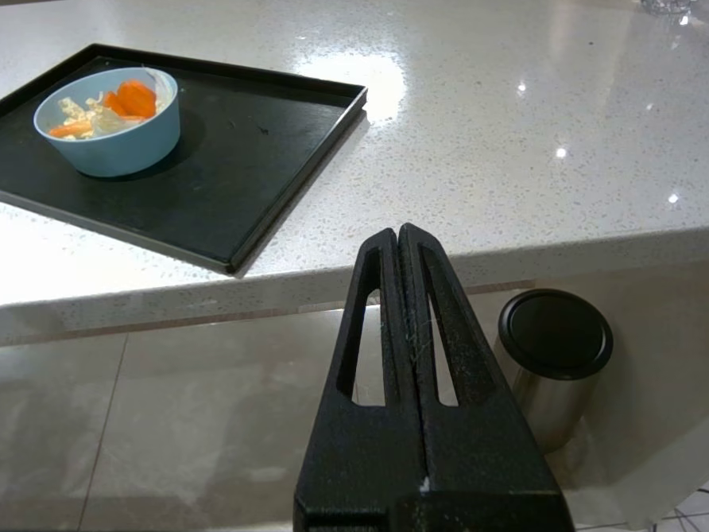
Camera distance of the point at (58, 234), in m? 0.367 m
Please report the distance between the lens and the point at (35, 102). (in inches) 18.9 in
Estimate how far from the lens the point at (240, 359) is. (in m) 1.275 m
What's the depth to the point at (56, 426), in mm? 1174 mm
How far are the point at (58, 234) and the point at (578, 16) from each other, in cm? 55.7 cm
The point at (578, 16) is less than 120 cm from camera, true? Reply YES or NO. YES
